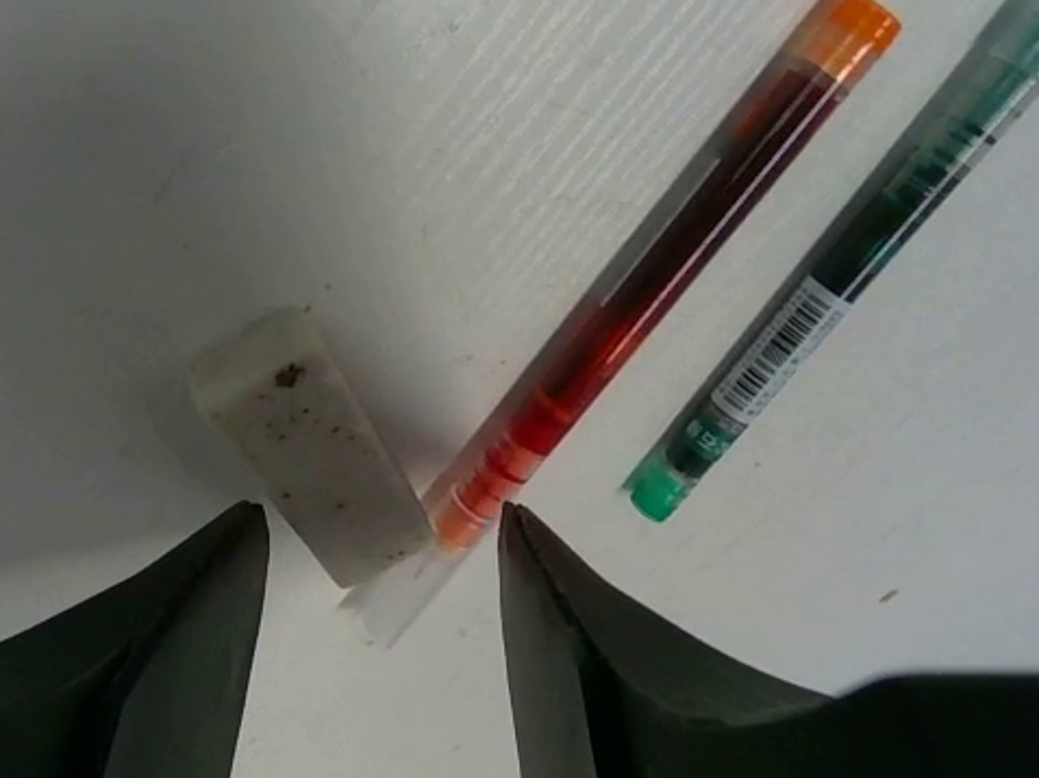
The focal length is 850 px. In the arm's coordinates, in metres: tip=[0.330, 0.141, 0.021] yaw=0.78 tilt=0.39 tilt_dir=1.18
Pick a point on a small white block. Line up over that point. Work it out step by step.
Small white block: pixel (272, 390)
Spot straight below the gripper: (379, 520)
Offset right in the picture: about -0.016 m
Offset up in the picture: about 0.034 m
Picture right, in the arm's axes = (cos(yaw), sin(yaw)) = (cos(0.78), sin(0.78)) = (0.711, 0.703)
Picture up, in the arm's axes = (-sin(yaw), cos(yaw)) = (-0.703, 0.711)
Move = offset right * picture right + offset up * picture up = -0.016 * (0.711, 0.703) + 0.034 * (-0.703, 0.711) = (-0.035, 0.013) m
New position = tip + move = (0.330, 0.141) + (-0.035, 0.013) = (0.295, 0.154) m
Distance to move = sqrt((-0.035)^2 + 0.013^2) = 0.037 m
Lined up already (within 0.02 m)? 0.037 >= 0.02, so no
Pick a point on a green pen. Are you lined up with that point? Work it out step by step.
Green pen: pixel (1035, 33)
Spot straight below the gripper: (379, 520)
Offset right in the picture: about 0.113 m
Offset up in the picture: about 0.069 m
Picture right, in the arm's axes = (cos(yaw), sin(yaw)) = (cos(0.78), sin(0.78)) = (0.711, 0.703)
Picture up, in the arm's axes = (-sin(yaw), cos(yaw)) = (-0.703, 0.711)
Move = offset right * picture right + offset up * picture up = 0.113 * (0.711, 0.703) + 0.069 * (-0.703, 0.711) = (0.032, 0.128) m
New position = tip + move = (0.330, 0.141) + (0.032, 0.128) = (0.362, 0.269) m
Distance to move = sqrt(0.032^2 + 0.128^2) = 0.132 m
Lined up (within 0.02 m)? 0.132 >= 0.02, so no
